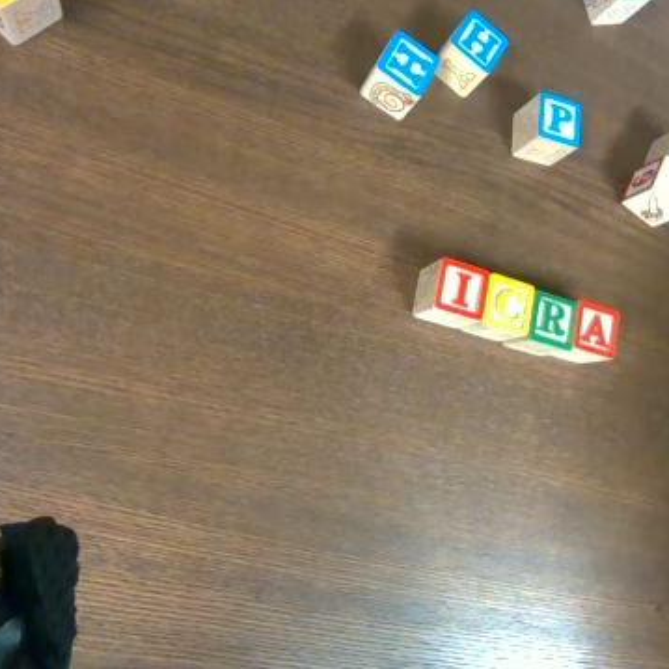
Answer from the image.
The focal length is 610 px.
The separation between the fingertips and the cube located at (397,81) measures 30 cm.
